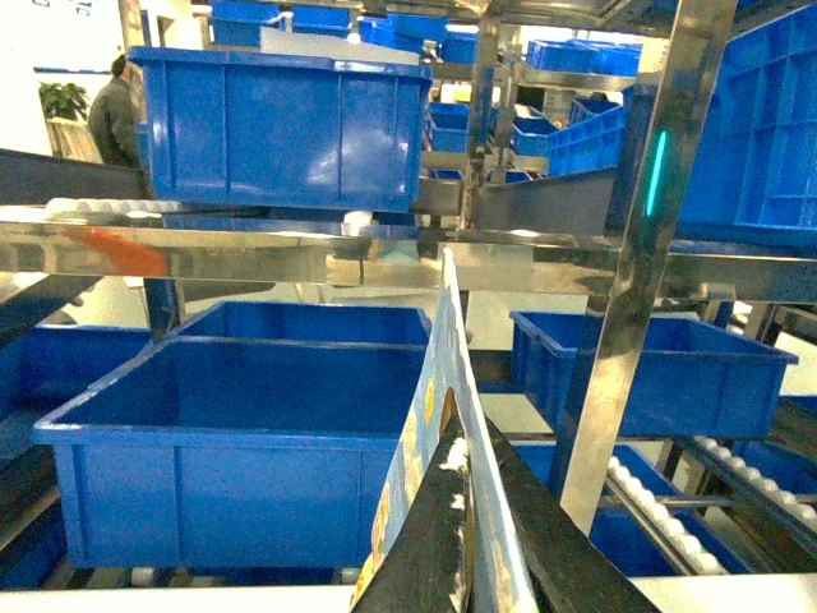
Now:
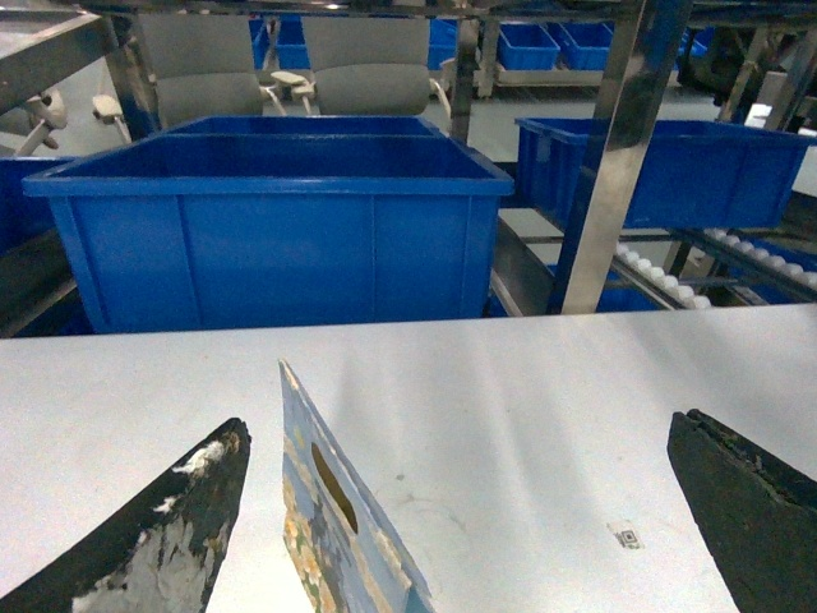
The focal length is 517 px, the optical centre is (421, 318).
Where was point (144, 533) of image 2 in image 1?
on the gripper
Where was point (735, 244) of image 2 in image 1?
[726, 458]
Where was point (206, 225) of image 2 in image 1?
[198, 472]
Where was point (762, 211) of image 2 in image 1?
[751, 422]
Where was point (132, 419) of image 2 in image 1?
out of view
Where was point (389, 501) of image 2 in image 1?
out of view
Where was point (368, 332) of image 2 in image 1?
[346, 595]
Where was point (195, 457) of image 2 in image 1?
on the gripper
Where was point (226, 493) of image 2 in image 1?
on the gripper
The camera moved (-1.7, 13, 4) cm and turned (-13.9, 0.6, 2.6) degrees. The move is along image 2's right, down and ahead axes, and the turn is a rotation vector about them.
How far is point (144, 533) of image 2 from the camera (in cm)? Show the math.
Same point in image 1: it moves with the camera, so can't triangulate
Depth ≈ 6.9 cm
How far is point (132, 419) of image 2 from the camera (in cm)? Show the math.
Same point in image 1: out of view, so can't triangulate
Depth ≈ 40.8 cm
